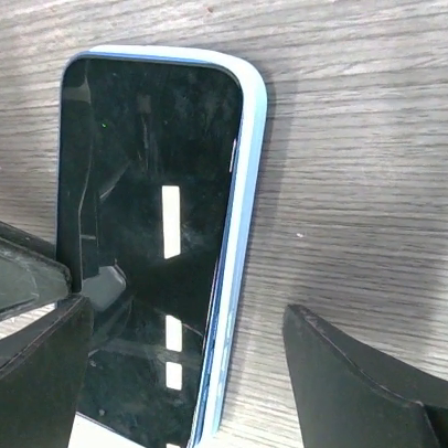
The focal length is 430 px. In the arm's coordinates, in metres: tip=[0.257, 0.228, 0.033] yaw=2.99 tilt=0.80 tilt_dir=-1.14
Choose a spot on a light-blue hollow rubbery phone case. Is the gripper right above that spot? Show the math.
Light-blue hollow rubbery phone case: pixel (247, 157)
Going straight down, the gripper lands at: (190, 313)
Offset right in the image ≈ 0.019 m
Offset up in the image ≈ 0.054 m
Image right, in the arm's axes = (cos(yaw), sin(yaw)) = (cos(2.99), sin(2.99)) = (-0.989, 0.151)
Image up, in the arm's axes = (-sin(yaw), cos(yaw)) = (-0.151, -0.989)
Move = offset right × image right + offset up × image up = 0.019 × (-0.989, 0.151) + 0.054 × (-0.151, -0.989) = (-0.027, -0.051) m
New position = tip + move = (0.257, 0.228) + (-0.027, -0.051) = (0.230, 0.177) m
Length of the move = √((-0.027)² + (-0.051)²) = 0.058 m
Lined up (within 0.02 m)? 0.058 ≥ 0.02, so no
